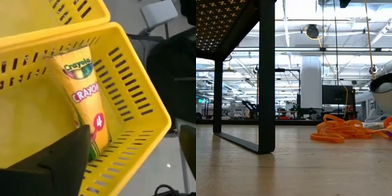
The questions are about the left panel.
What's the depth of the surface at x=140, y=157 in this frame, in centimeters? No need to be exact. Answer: Estimated at 15 centimeters.
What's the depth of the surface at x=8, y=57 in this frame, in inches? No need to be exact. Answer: Looks like 5 inches.
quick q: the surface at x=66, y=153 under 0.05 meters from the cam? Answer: no
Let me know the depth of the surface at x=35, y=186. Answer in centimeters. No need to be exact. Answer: The depth is 5 centimeters.
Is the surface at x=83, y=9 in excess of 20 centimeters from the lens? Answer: no
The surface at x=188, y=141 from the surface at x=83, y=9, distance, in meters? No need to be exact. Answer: About 0.15 meters.
